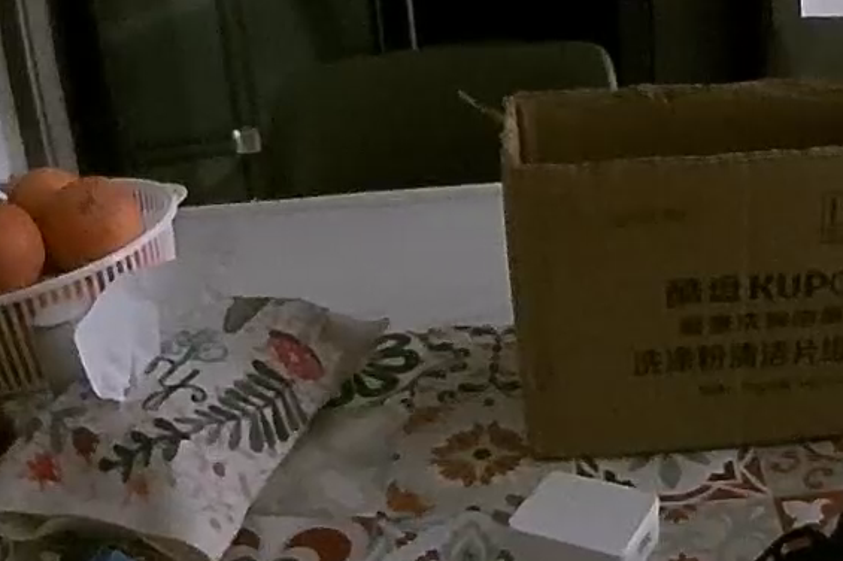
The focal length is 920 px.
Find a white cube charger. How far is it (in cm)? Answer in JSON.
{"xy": [578, 525], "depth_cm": 37.1}
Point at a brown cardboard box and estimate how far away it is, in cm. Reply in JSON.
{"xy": [727, 263], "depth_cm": 39.8}
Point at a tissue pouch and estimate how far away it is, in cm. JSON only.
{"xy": [163, 466], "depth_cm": 37.6}
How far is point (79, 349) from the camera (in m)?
0.377
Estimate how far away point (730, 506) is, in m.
0.407
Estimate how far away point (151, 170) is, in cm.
187.5
